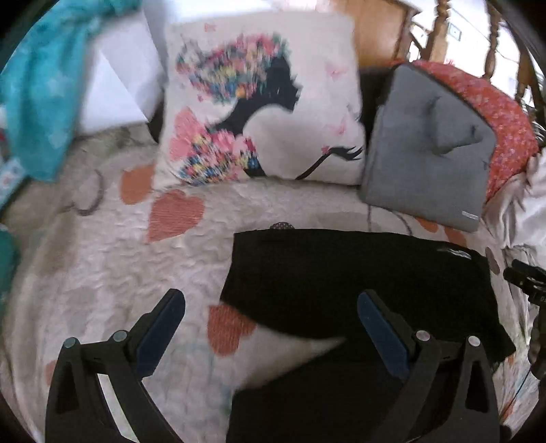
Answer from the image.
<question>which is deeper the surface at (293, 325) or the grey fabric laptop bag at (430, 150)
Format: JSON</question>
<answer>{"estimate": "grey fabric laptop bag at (430, 150)"}</answer>
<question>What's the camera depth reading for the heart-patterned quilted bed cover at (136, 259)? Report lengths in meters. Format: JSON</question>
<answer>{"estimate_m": 0.235}</answer>
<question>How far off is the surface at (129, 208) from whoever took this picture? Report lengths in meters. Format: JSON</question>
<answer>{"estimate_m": 0.278}</answer>
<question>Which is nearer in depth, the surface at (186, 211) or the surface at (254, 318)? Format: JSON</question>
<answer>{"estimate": "surface at (254, 318)"}</answer>
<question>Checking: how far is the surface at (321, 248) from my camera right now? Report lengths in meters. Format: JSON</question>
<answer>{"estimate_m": 0.267}</answer>
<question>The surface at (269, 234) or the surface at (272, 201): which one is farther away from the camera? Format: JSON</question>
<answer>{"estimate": "surface at (272, 201)"}</answer>
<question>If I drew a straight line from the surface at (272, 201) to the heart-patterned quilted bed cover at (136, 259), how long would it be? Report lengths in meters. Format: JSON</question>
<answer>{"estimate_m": 0.218}</answer>
